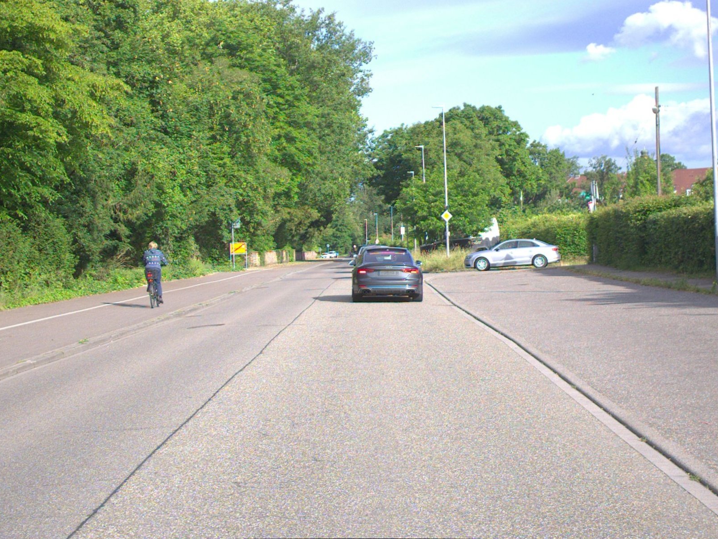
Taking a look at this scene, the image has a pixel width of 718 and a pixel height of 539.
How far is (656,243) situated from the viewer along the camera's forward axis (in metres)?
50.1

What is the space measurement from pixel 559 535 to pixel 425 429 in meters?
4.43

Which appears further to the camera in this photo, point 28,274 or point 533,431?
point 28,274

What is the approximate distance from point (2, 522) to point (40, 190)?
120 feet

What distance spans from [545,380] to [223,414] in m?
4.74

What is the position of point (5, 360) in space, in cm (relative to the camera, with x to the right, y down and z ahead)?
(-493, 126, 2145)

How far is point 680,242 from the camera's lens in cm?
4703

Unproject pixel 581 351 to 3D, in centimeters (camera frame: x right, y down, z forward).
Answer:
(294, 107, 2032)

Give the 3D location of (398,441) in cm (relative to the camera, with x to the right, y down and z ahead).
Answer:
(30, 129, 1163)

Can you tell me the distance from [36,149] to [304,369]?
2656 centimetres

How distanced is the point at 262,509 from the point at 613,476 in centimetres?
262

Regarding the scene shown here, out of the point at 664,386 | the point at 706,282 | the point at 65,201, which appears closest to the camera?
the point at 664,386

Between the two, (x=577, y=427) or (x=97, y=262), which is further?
(x=97, y=262)

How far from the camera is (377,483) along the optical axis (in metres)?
9.56

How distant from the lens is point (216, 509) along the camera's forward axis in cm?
868

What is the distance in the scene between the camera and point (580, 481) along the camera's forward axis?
9836mm

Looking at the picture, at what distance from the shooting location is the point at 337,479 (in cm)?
973

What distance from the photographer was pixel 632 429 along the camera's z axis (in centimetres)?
1270

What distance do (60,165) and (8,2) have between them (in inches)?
229

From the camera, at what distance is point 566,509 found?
28.6 ft

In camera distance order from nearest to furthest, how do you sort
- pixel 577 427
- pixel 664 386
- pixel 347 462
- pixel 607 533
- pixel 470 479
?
pixel 607 533 → pixel 470 479 → pixel 347 462 → pixel 577 427 → pixel 664 386

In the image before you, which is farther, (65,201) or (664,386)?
(65,201)

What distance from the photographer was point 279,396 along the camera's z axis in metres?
15.0
